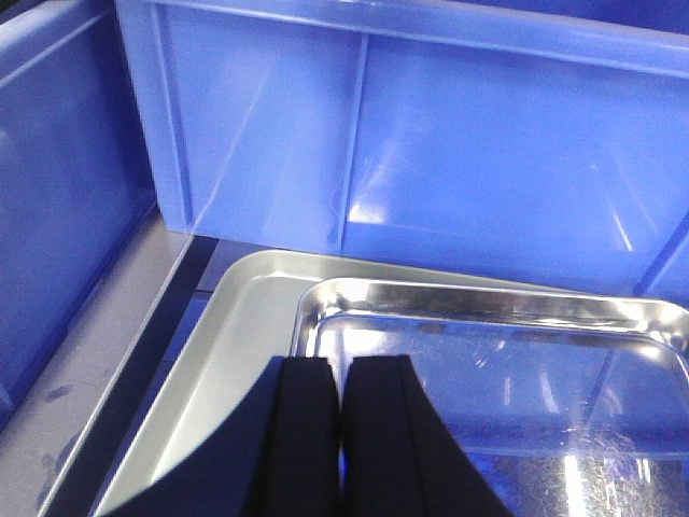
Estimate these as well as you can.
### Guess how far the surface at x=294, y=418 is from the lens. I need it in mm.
approx. 88 mm

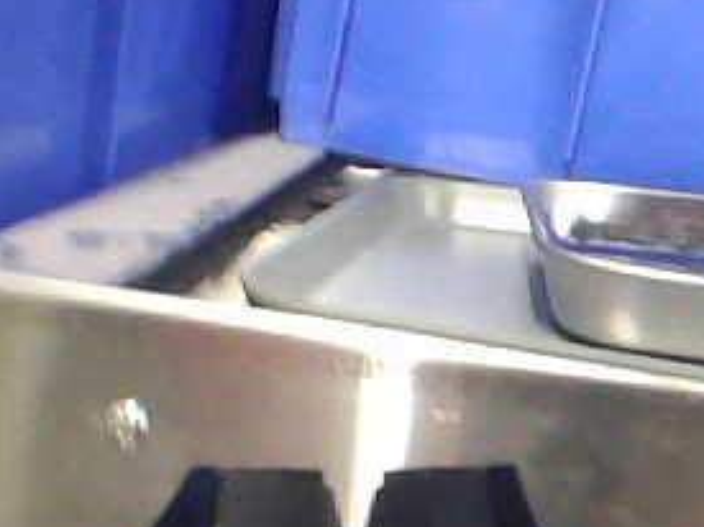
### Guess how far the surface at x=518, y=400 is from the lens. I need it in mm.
approx. 245 mm

